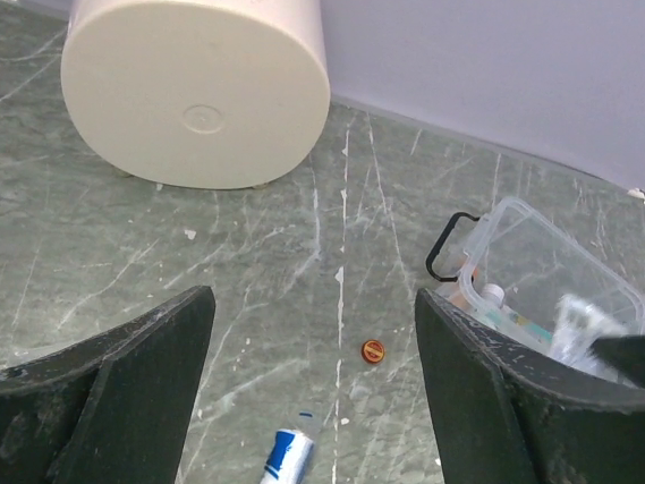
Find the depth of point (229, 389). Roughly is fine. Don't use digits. Four hundred thirty-three millimetres
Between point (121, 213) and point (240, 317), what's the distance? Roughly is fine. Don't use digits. One hundred seventy-two millimetres
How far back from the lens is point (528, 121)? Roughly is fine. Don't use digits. Seven hundred fourteen millimetres
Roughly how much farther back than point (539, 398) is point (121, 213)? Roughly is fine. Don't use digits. Four hundred nine millimetres
